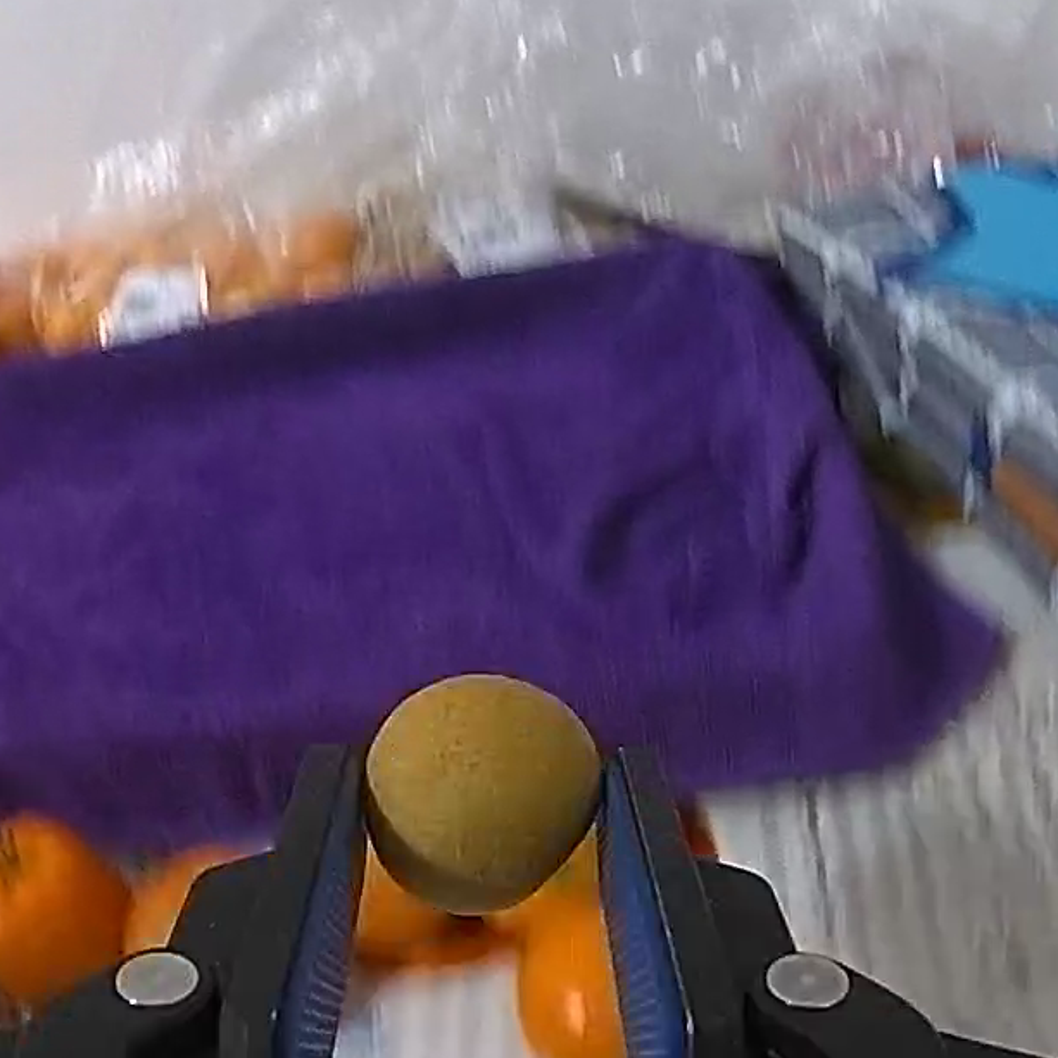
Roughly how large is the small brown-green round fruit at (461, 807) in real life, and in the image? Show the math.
Real size ≈ 2.7 cm
Edge pixels: (403, 882), (551, 694)
Size in the image = √((551 - 403)² + (882 - 694)²) = 239 px
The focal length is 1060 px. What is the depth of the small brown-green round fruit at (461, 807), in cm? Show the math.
Depth = focal length × real size / size in the image = 1060 × 2.7 / 239 = 12.0 cm
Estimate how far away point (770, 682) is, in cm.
21.1
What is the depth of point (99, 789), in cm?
23.3
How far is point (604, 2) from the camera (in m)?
0.431
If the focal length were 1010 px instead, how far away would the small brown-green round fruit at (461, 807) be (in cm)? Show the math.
Depth = focal length × real size / size in the image = 1010 × 2.7 / 239 = 11.4 cm
